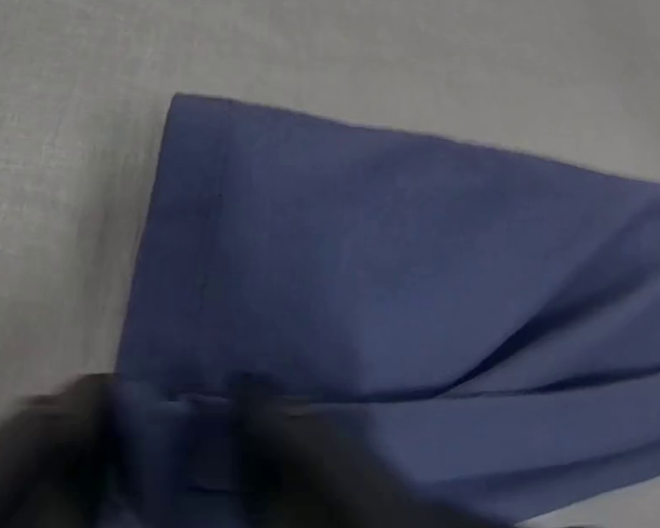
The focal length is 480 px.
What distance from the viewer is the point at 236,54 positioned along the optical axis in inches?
7.18

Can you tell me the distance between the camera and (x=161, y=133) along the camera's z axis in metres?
0.156

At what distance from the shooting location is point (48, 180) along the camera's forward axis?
134 mm

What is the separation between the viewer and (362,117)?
19.4 centimetres

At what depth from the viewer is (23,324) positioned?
118 mm

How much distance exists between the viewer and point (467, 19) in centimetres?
25.7

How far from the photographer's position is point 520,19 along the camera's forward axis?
11.15 inches

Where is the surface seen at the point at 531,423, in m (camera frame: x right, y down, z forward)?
(0.084, 0.065, 0.184)

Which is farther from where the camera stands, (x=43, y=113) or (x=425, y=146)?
(x=425, y=146)

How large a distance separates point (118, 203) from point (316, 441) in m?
0.097

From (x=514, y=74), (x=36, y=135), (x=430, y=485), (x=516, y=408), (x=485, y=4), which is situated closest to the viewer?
(x=36, y=135)

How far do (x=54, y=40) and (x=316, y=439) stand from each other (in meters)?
0.171

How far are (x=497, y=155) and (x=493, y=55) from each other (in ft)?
0.295

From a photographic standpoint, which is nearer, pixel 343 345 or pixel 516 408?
pixel 343 345

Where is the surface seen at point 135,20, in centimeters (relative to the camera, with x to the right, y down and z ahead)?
(-7.7, -10.1, 17.0)

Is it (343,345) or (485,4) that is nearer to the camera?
(343,345)

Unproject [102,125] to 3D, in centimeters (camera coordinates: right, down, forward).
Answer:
(-7.8, -4.7, 14.8)

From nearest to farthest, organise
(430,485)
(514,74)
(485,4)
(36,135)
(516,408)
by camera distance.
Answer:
1. (36,135)
2. (430,485)
3. (516,408)
4. (514,74)
5. (485,4)

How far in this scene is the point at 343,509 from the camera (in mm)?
75

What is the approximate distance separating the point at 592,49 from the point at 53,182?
14.17 inches

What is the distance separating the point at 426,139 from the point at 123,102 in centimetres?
12.0

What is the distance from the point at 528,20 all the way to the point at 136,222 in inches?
11.26

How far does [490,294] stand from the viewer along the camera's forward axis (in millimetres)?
186
